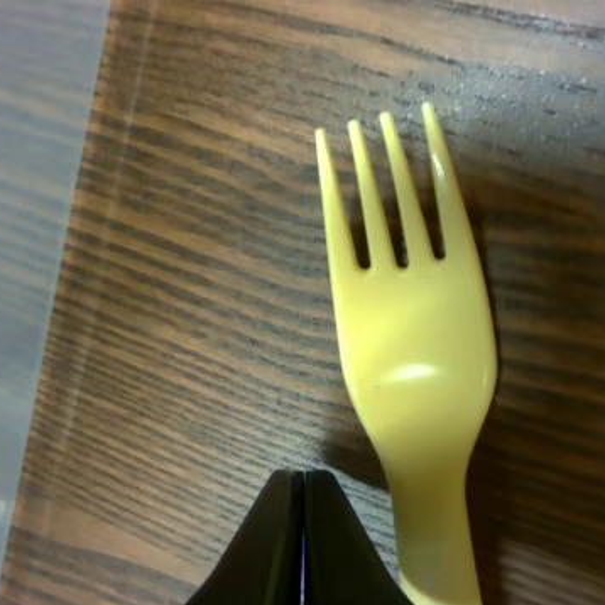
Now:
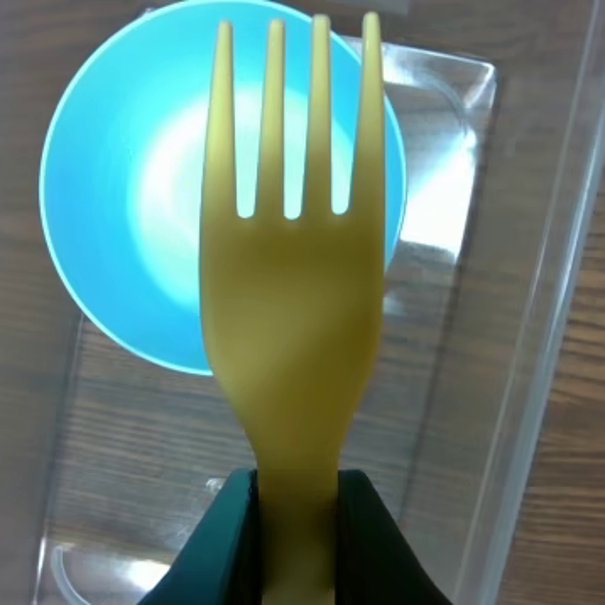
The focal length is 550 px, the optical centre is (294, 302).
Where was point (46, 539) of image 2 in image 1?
out of view
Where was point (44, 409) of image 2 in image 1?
out of view
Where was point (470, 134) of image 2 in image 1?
out of view
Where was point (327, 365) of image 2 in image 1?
moved
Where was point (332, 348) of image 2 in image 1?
moved
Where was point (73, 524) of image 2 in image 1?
out of view
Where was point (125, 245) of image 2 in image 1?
out of view
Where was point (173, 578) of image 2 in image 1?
on the gripper
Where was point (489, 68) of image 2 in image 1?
out of view
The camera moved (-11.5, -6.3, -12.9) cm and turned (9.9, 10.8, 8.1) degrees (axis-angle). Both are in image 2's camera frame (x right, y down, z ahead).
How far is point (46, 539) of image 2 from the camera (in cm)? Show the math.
Match in image 1: out of view, so can't triangulate
Estimated depth ≈ 26.2 cm
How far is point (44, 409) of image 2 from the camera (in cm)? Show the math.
Match in image 1: out of view, so can't triangulate
Estimated depth ≈ 25.6 cm
